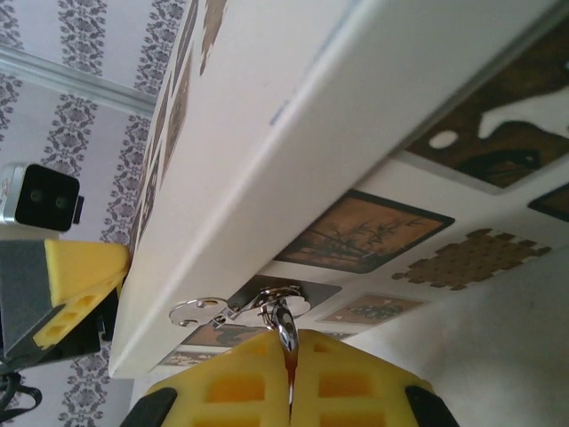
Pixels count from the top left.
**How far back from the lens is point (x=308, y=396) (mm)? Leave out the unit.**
61

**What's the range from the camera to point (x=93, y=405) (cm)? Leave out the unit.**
63.0

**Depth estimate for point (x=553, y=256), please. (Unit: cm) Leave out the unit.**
8.7

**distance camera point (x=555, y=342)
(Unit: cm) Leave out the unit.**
8.3

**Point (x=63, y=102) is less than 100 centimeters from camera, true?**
Yes

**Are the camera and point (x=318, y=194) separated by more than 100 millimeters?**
No

